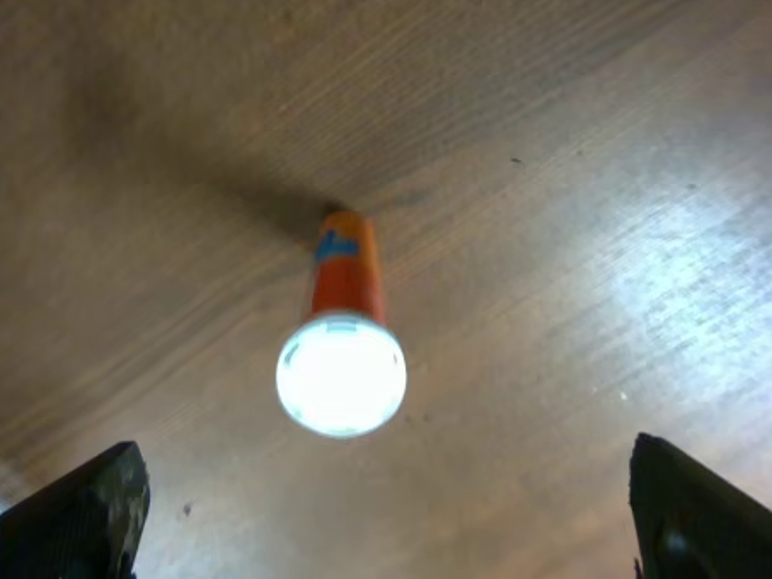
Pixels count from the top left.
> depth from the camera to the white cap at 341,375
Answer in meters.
I'd say 0.15 m.
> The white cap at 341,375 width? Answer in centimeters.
Around 3 cm across.
